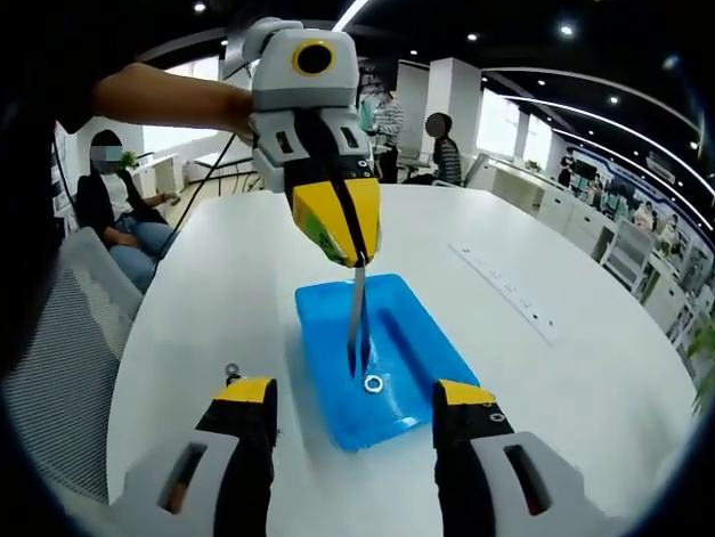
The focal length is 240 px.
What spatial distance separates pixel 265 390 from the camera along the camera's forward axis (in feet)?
0.294

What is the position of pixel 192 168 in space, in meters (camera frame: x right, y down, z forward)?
(-3.040, -1.871, 3.386)

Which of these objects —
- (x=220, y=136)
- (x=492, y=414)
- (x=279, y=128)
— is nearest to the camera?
(x=492, y=414)

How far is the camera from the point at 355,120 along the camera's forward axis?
15.9cm

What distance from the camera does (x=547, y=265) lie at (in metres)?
0.456

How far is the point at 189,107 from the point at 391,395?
0.348 m

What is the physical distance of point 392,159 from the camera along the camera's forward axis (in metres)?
2.355

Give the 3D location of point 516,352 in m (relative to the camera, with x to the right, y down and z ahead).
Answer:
(0.205, 0.108, 0.248)

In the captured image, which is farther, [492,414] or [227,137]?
[227,137]

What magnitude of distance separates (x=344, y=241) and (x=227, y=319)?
0.760 feet

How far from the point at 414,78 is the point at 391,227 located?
458.1cm

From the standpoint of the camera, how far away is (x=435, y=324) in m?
0.217

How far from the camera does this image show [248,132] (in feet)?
0.616

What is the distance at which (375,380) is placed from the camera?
8.57 inches

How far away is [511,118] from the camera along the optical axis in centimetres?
389.2

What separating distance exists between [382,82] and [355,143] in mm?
1868

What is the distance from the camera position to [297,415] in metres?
0.181

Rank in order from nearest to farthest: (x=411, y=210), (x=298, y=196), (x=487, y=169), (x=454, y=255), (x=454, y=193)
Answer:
1. (x=298, y=196)
2. (x=454, y=255)
3. (x=411, y=210)
4. (x=454, y=193)
5. (x=487, y=169)

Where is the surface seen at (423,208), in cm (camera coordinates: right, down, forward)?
(18.8, -17.3, 65.4)

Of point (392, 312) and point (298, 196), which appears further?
point (392, 312)

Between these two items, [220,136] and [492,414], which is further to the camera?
[220,136]

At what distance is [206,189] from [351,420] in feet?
13.683

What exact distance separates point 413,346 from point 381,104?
2110mm
